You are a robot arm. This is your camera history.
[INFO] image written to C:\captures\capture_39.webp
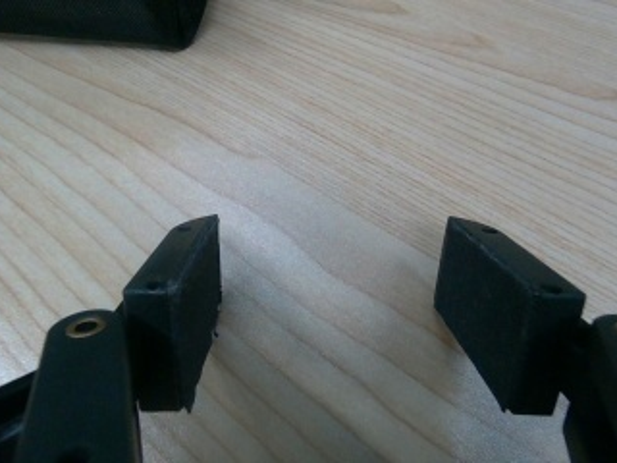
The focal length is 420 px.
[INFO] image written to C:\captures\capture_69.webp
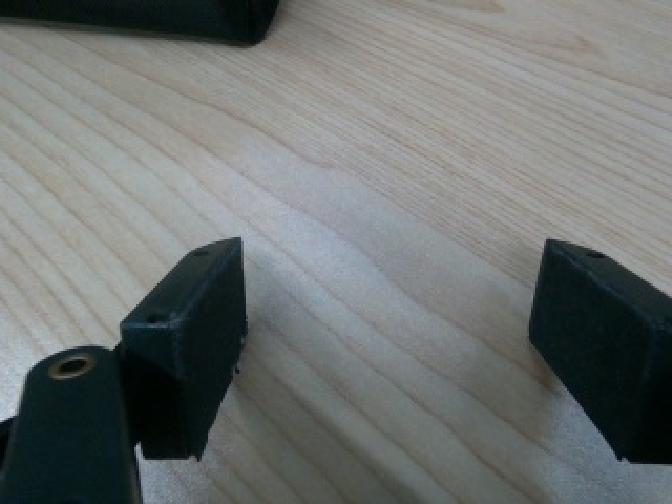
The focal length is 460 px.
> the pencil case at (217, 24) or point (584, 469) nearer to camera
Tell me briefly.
It looks like point (584, 469) is nearer.
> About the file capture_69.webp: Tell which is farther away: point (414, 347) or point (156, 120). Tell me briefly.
The more distant is point (156, 120).
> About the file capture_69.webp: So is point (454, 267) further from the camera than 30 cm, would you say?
no
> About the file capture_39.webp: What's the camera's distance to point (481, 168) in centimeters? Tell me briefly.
Point (481, 168) sits about 13.0 cm away.
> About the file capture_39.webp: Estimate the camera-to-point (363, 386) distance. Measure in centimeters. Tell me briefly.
Looks like 9.7 cm.
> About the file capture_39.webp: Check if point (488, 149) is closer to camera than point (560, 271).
no
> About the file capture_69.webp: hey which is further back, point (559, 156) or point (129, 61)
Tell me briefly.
My answer is point (129, 61).
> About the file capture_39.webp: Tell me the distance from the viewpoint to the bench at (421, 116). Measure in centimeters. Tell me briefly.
Depth: 14.1 cm.
